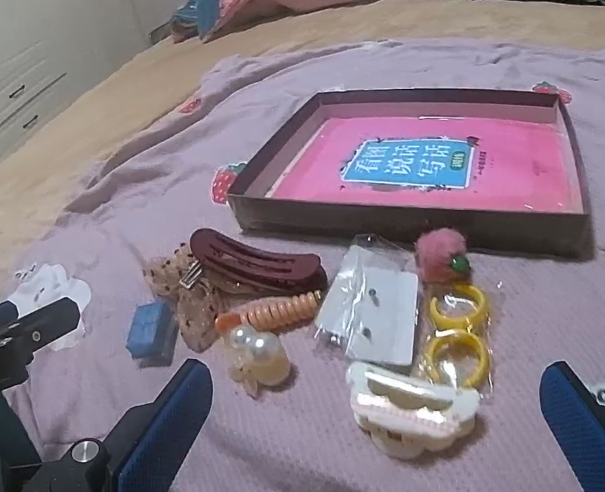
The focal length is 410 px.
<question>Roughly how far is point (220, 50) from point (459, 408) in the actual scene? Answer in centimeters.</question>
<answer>119 centimeters</answer>
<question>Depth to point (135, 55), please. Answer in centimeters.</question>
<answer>259 centimeters</answer>
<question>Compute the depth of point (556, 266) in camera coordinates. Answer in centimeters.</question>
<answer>25 centimeters</answer>
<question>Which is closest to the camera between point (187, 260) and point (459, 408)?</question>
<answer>point (459, 408)</answer>
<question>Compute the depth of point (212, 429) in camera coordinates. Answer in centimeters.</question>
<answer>24 centimeters</answer>
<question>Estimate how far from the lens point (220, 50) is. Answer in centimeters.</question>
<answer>111 centimeters</answer>
